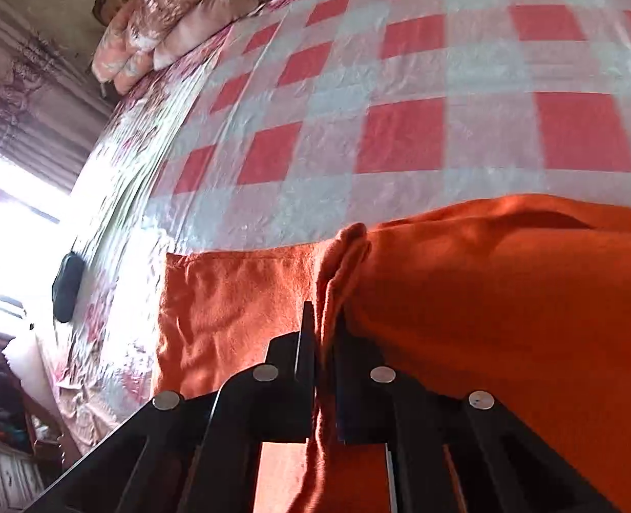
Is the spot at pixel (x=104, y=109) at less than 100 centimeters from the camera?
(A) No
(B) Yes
A
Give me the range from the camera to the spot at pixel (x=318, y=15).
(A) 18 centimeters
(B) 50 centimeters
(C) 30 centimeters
C
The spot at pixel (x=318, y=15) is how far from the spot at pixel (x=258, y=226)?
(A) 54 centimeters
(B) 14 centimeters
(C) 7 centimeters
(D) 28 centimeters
D
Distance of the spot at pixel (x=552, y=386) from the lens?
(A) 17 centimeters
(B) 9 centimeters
B
